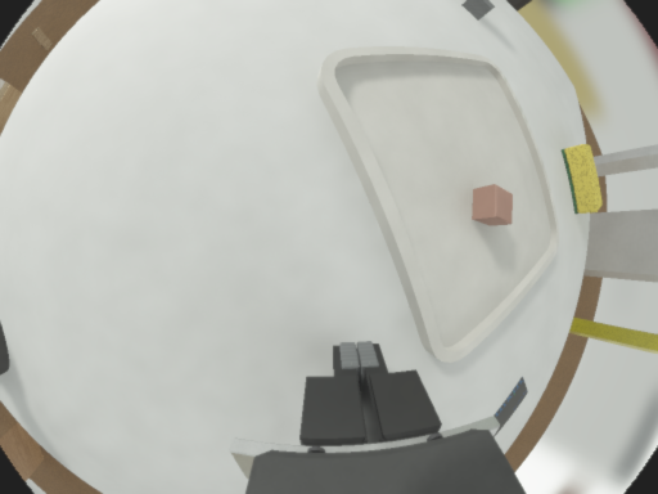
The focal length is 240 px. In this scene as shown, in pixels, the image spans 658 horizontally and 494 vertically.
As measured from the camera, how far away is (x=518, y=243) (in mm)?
159

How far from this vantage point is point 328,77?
10.8 cm

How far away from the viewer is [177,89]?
0.320 feet

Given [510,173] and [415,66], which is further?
[510,173]

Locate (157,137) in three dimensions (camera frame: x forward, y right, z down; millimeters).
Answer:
(97, -93, -60)

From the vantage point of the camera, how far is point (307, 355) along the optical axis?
11.9 cm

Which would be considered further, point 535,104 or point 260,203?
point 535,104

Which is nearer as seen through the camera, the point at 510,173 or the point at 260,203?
the point at 260,203

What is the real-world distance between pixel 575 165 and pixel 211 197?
413 millimetres

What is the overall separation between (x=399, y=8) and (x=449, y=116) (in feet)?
0.420

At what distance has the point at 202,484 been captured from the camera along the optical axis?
99 millimetres

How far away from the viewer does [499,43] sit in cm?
17.5

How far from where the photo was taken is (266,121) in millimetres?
112

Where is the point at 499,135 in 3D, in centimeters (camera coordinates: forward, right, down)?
(15.4, 14.7, -9.6)

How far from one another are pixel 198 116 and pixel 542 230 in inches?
11.82

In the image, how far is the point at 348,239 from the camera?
0.124 m

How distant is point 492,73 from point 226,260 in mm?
288
